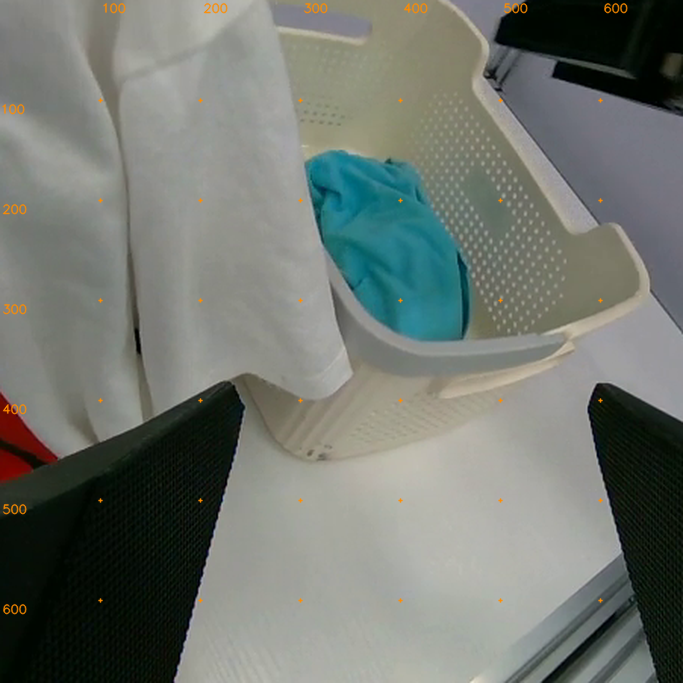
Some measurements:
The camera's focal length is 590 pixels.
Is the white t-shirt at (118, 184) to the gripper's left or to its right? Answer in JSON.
{"estimate": "left"}
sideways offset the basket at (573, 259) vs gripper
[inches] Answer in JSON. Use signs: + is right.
{"right_in": 4.9}
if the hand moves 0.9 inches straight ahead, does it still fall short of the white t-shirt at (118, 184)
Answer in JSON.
{"estimate": true}
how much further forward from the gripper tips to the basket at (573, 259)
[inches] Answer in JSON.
{"estimate_in": 11.0}
